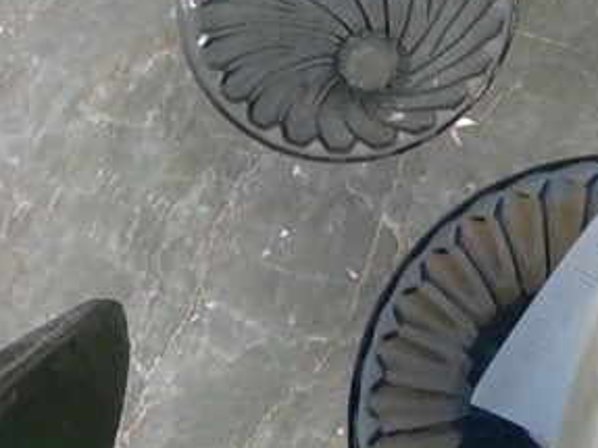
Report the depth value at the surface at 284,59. 12.8 in
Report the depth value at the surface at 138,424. 14.5 in
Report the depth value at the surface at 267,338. 14.3 in
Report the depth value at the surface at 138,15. 15.3 in
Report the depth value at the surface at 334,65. 13.8 in
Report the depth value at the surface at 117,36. 15.3 in
